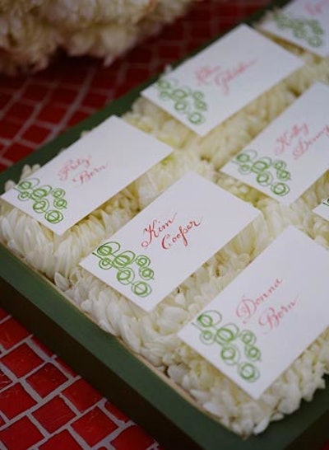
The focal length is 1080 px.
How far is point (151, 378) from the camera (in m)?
0.49
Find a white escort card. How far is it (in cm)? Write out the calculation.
Location: (169, 240)
Opposite edges: (104, 281), (235, 197)
Size in the image = √((235 − 104)² + (281 − 197)²) = 156 px
True size ≈ 7.6 cm
Depth = focal length × true size ÷ size in the image = 1080 × 7.6 ÷ 156 = 52.6 cm
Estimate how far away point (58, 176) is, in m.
0.56
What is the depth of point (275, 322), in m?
0.49
